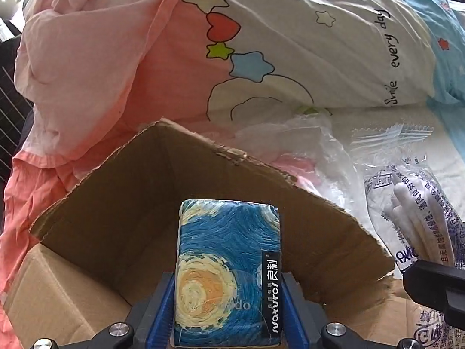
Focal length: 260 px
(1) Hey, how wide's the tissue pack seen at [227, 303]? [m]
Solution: My estimate is 0.043 m.
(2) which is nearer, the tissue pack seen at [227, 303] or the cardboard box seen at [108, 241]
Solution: Going with the tissue pack.
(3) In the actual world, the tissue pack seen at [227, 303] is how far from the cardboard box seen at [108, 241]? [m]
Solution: roughly 0.217 m
